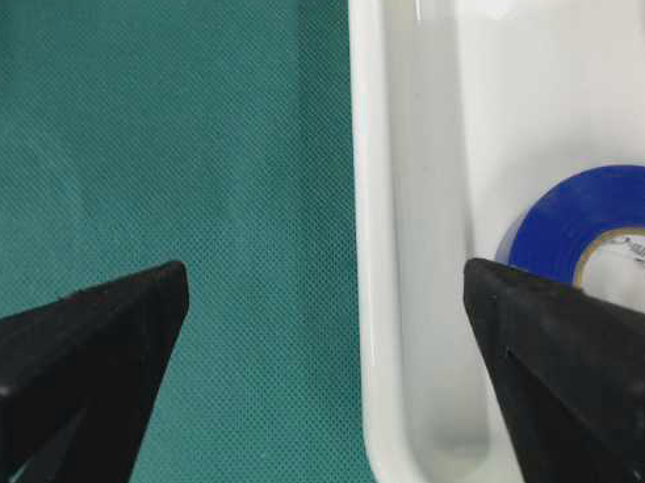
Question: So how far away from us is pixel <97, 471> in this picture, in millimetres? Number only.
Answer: 121

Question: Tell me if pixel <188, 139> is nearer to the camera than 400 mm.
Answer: yep

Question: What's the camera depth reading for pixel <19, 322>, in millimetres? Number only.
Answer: 113

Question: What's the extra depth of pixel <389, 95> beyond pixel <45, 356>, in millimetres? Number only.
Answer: 122

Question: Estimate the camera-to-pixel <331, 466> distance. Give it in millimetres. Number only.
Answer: 237

